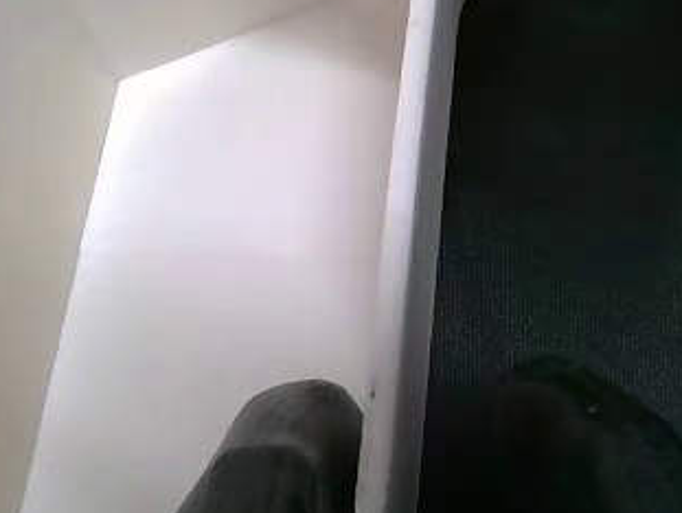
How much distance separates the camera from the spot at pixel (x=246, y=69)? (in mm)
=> Depth: 125 mm.
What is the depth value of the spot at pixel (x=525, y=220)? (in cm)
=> Roughly 9.9 cm.
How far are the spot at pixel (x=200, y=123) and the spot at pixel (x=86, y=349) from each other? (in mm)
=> That's roughly 38 mm.
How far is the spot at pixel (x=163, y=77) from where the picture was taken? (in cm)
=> 13.1 cm.
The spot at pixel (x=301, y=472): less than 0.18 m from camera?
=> yep
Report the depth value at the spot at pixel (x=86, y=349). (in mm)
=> Roughly 100 mm.
